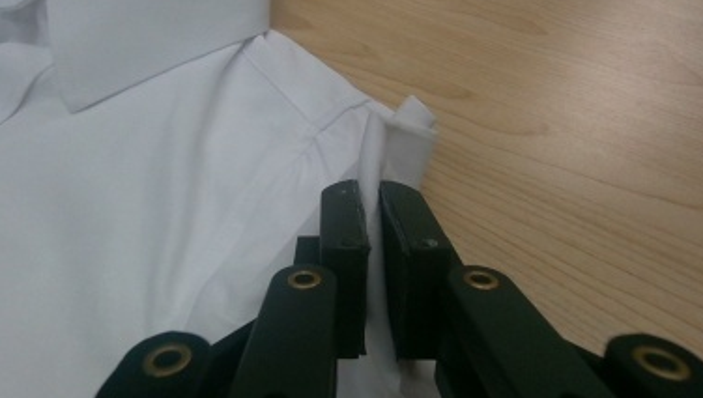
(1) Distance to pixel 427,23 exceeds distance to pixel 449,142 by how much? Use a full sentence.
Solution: The extra depth of pixel 427,23 over pixel 449,142 is 1.5 inches.
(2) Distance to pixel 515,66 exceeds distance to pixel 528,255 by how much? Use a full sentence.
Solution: The extra depth of pixel 515,66 over pixel 528,255 is 1.8 inches.
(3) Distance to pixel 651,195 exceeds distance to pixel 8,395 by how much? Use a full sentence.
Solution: The extra depth of pixel 651,195 over pixel 8,395 is 1.5 inches.
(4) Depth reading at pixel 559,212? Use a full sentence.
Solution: The distance from the camera to pixel 559,212 comes out to 5.6 inches.
